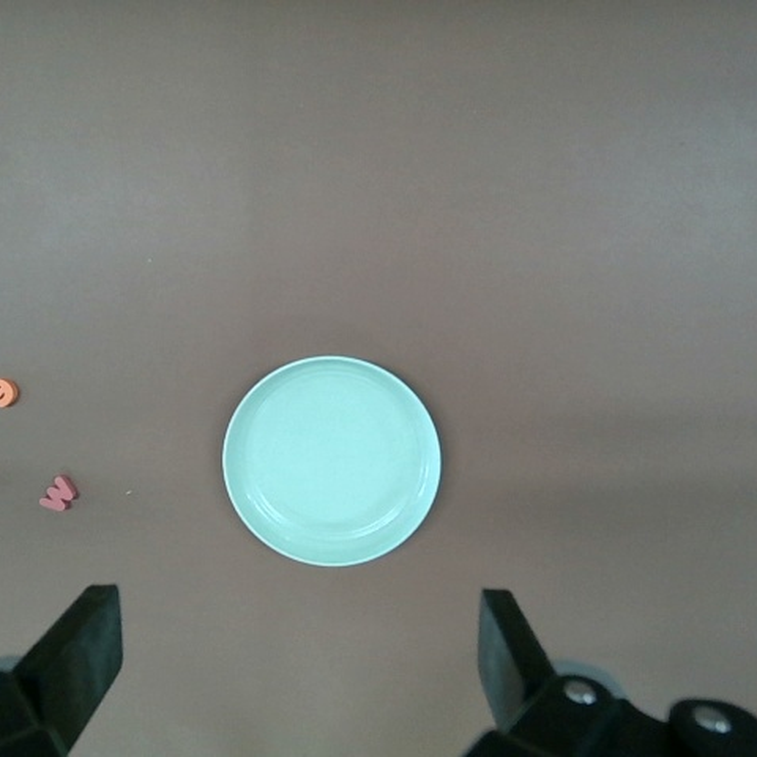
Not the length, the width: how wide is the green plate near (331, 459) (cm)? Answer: about 20.0 cm
